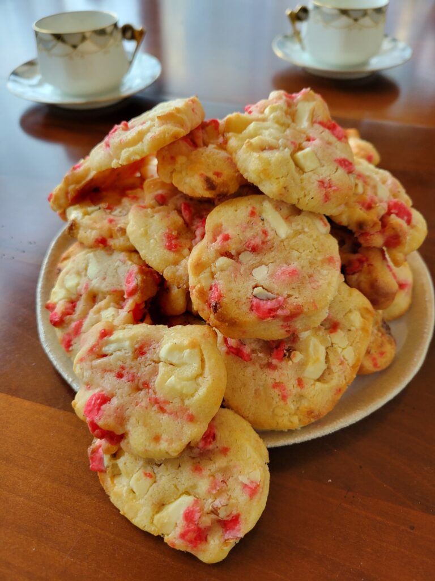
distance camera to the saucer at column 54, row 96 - 60 cm.
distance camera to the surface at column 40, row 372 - 39 cm.
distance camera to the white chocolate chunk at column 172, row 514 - 33 cm.
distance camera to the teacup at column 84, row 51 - 56 cm.
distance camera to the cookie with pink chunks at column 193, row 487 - 33 cm.
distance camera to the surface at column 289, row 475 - 36 cm.
